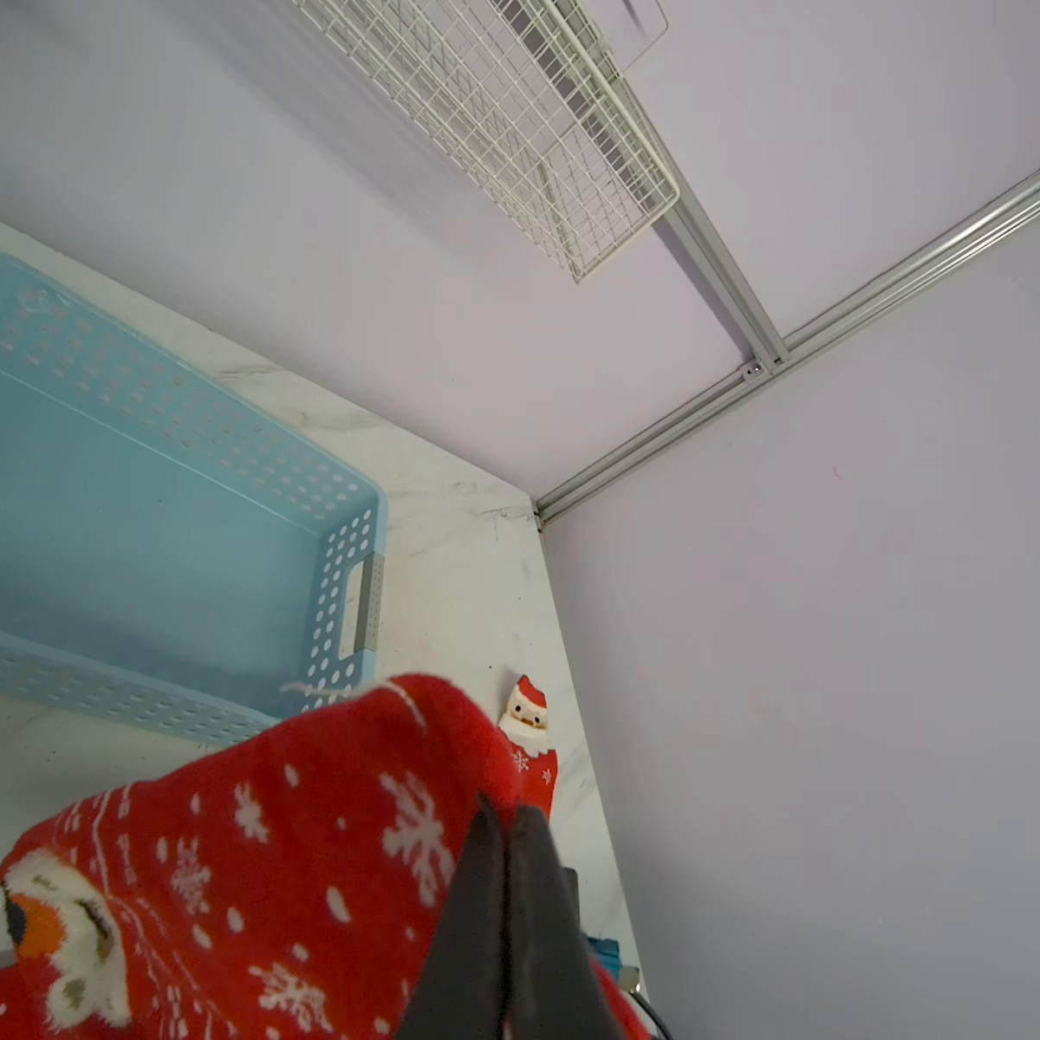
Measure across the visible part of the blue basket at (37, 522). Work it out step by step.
Actual size: about 21.5 cm
Edge pixels: (25, 697), (117, 323)
Size in pixels = sqrt((117 - 25)^2 + (697 - 323)^2) = 385 px
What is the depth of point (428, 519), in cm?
68.5
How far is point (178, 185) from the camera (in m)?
0.464
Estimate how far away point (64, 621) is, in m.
0.354
